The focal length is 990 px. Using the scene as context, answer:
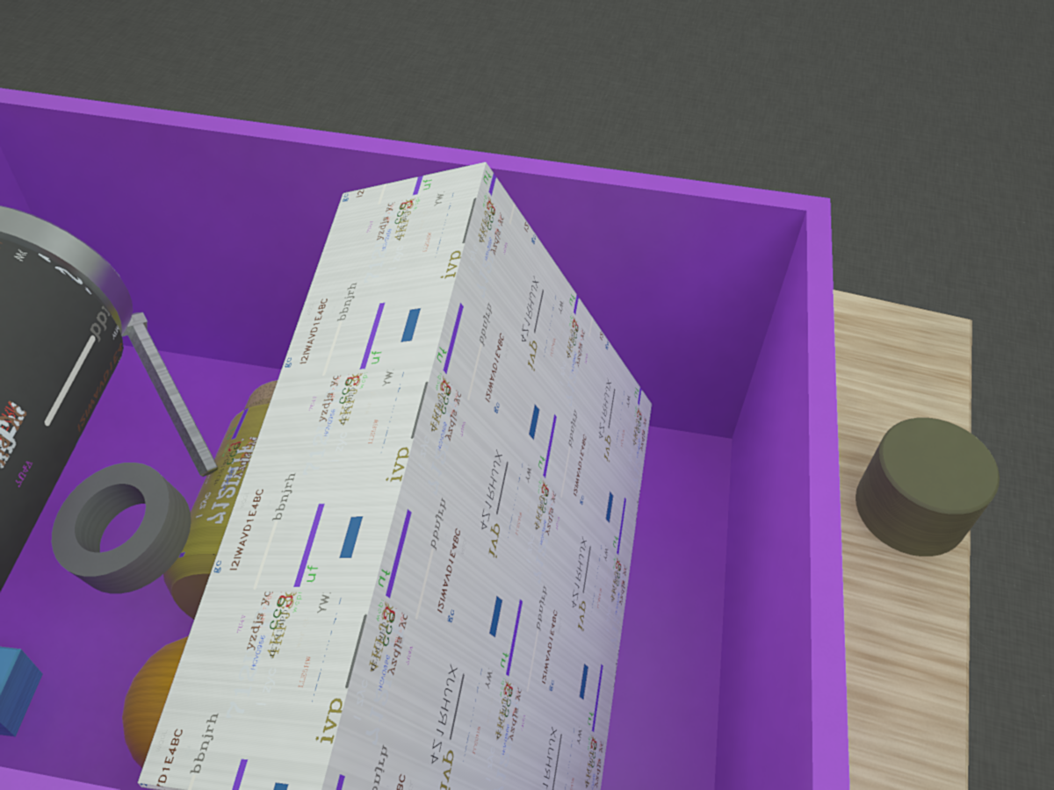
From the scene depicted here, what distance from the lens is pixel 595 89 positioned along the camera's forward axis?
1.792 metres

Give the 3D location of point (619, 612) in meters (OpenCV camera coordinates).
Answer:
(0.038, 0.090, 0.411)

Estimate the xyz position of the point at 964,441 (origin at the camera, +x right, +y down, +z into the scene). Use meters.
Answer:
(0.226, 0.024, 0.509)

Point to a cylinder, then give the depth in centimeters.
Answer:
(926, 486), 49.1 centimeters

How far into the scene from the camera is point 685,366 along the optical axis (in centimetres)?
51.6

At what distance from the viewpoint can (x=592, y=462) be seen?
399 mm

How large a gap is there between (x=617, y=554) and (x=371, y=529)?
16.2 centimetres

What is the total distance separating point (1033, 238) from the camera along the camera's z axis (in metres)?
1.576

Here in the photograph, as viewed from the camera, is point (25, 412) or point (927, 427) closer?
point (25, 412)

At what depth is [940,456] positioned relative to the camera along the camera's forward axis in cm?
50.3

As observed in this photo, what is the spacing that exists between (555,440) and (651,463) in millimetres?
184

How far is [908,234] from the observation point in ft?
5.156

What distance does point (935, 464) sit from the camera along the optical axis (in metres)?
0.500

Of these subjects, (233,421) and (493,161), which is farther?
(233,421)

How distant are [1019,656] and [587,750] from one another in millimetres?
942

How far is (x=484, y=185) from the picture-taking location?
1.108ft

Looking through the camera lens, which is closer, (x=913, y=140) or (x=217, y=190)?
(x=217, y=190)

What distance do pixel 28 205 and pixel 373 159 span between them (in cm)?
19.7
